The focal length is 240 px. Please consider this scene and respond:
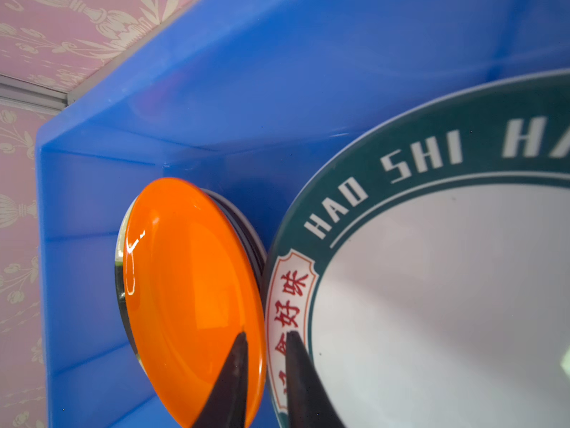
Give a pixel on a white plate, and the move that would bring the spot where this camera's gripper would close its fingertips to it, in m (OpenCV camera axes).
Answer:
(440, 296), offset (0.073, -0.017, 0.011)

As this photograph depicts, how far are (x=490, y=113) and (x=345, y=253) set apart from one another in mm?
70

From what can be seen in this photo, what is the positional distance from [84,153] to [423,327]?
9.62 inches

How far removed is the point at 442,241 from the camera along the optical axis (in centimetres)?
10.2

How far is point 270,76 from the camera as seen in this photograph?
0.239 feet

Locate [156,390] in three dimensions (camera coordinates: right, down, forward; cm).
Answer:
(-9.4, 12.1, 17.1)

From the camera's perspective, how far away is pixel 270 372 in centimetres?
13.1

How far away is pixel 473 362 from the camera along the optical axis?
10.1cm

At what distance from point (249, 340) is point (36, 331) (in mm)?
627

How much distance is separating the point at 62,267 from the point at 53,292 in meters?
0.017

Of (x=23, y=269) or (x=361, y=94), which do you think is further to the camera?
(x=23, y=269)

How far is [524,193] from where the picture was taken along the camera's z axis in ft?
0.285

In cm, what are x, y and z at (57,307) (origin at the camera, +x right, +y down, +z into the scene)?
(-17.4, 6.7, 17.1)

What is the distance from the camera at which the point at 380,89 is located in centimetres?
8.4

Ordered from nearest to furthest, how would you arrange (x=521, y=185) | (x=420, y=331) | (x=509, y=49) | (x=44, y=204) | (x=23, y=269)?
(x=509, y=49) < (x=521, y=185) < (x=420, y=331) < (x=44, y=204) < (x=23, y=269)

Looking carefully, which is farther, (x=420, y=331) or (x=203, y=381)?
(x=203, y=381)

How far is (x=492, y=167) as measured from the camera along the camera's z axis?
0.284 ft

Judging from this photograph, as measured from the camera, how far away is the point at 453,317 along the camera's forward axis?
104 mm
